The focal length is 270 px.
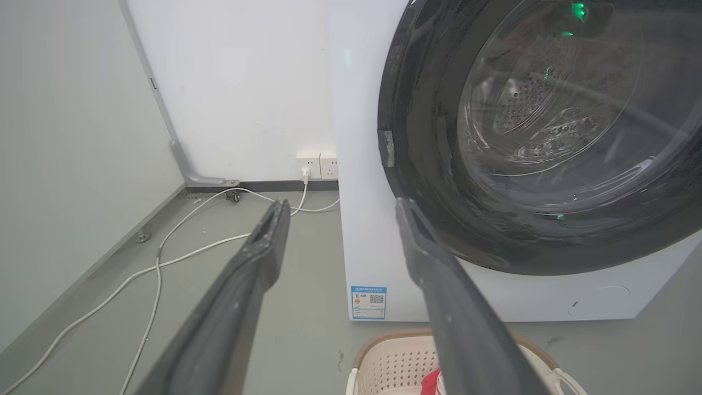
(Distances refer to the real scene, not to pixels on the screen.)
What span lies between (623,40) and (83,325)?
1.218 meters

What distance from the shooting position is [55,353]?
59.8 cm

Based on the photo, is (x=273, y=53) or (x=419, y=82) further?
(x=273, y=53)

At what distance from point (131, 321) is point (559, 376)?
920mm

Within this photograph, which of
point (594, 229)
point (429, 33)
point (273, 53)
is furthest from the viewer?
point (273, 53)

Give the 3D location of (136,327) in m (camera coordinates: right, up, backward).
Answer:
(-0.536, -0.349, -0.654)

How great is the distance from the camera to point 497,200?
389 mm

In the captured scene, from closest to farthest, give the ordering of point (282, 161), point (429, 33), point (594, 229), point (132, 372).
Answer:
point (429, 33)
point (594, 229)
point (132, 372)
point (282, 161)

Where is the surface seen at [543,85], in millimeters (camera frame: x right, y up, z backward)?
(260, 140, -353)

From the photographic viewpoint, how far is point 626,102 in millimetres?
354

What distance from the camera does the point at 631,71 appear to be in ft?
1.078

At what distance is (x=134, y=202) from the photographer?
87.1 centimetres

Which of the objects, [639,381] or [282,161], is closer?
[639,381]

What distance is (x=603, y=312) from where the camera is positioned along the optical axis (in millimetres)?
540

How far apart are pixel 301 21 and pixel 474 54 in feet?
2.276

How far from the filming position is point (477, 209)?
15.11 inches

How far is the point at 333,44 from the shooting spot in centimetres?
30.4

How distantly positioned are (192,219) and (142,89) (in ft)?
1.608

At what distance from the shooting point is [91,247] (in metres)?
0.726

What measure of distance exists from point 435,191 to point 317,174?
2.602ft

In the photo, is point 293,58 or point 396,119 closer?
point 396,119

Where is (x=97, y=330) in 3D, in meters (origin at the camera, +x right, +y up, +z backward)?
(-0.644, -0.361, -0.652)

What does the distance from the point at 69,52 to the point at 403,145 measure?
0.879 metres
